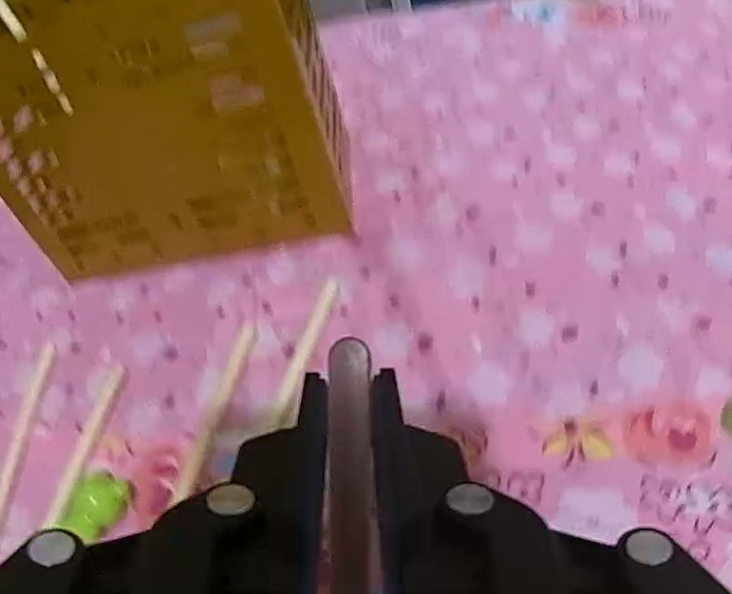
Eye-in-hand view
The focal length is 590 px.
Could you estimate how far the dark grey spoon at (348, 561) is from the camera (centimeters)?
10.9 cm.
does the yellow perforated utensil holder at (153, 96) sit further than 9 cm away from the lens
Yep.
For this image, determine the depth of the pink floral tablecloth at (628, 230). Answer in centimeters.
21.8 cm.
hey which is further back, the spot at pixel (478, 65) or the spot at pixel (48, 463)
The spot at pixel (478, 65).
